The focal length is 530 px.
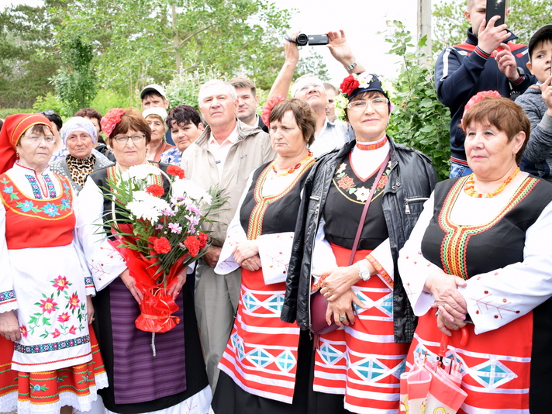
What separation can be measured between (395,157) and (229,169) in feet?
4.87

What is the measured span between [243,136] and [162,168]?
2.24 feet

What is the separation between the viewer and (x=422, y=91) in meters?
3.88

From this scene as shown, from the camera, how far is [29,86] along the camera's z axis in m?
33.5

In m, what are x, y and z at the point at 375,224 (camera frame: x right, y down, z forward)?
(0.54, 0.09, 2.86)

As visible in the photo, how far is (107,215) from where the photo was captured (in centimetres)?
367

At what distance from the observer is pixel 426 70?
3928 millimetres

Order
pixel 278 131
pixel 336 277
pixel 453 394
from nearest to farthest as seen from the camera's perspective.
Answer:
pixel 453 394 < pixel 336 277 < pixel 278 131

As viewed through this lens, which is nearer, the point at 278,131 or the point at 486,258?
the point at 486,258

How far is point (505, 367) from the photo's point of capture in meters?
2.32

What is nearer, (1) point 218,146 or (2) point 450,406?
(2) point 450,406

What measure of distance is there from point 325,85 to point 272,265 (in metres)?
3.82

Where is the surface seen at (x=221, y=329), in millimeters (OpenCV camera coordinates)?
(-407, 915, 3908)

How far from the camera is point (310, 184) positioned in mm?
3211

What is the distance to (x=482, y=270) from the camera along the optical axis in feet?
7.84

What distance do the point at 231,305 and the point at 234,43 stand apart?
18.1 meters

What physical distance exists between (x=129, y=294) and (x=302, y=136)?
1.61 m

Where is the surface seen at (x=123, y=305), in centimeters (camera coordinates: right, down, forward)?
(-106, 68, 362)

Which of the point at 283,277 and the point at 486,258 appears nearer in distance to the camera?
the point at 486,258

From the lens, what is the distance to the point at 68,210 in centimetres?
351

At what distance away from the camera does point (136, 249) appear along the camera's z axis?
3373 mm

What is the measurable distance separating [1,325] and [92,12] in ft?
66.3

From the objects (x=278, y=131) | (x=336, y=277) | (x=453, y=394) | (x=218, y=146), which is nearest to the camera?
(x=453, y=394)
